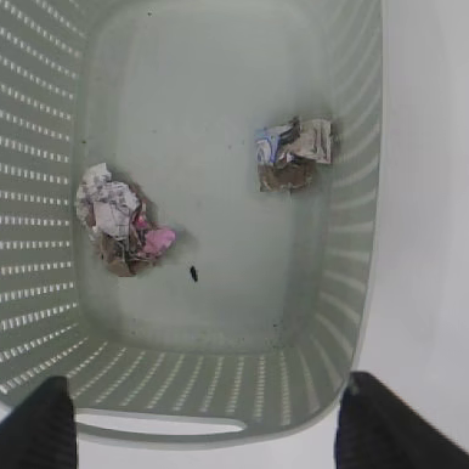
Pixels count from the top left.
> How far left or right should I steer the arm to line up with the basket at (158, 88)? A rough figure will do.
2 cm left
> The basket: still ahead of the fingertips after they advance 10 cm in the direction they face?
(A) Yes (B) No
A
